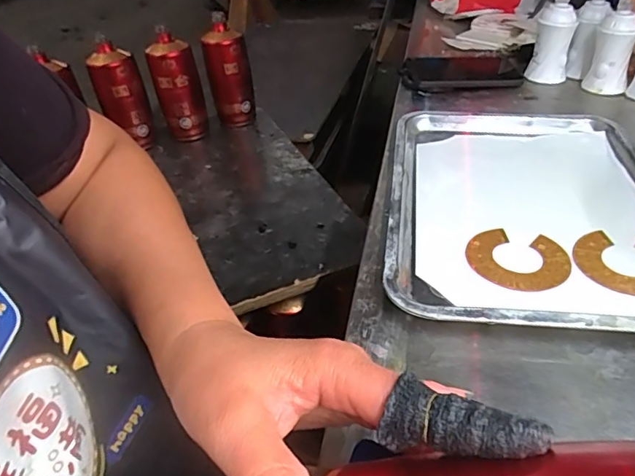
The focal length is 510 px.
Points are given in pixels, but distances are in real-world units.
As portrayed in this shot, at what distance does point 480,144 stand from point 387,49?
3.147ft

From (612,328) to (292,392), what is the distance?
0.800ft

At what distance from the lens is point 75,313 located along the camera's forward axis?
0.26 meters

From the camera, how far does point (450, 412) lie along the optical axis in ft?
0.58

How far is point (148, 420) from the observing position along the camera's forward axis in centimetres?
28.9

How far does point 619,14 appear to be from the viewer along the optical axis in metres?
0.64

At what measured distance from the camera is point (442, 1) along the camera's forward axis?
3.445 feet

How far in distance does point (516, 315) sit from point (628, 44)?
1.691 ft

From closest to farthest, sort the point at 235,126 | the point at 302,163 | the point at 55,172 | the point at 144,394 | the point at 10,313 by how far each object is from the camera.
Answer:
the point at 10,313
the point at 144,394
the point at 55,172
the point at 302,163
the point at 235,126

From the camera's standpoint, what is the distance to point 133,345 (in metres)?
0.28

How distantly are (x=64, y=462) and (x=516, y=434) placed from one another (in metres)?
0.19

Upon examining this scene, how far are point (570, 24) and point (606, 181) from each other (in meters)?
0.30

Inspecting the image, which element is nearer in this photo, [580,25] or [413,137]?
[413,137]

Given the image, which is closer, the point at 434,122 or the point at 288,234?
the point at 434,122

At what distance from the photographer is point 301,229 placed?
0.74 metres

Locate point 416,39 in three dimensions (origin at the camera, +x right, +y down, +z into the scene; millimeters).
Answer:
(221, -441, 1113)

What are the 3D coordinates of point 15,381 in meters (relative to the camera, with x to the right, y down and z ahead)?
(-0.119, 0.057, 0.210)

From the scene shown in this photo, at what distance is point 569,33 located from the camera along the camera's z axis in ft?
2.28

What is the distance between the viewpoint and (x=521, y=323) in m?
0.34

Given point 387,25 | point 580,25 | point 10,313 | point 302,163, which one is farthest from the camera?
point 387,25

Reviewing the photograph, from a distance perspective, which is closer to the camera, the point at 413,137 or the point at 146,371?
the point at 146,371

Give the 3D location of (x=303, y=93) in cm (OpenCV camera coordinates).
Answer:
(-5.1, -55.7, 196.3)

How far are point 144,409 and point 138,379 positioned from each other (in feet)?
0.06
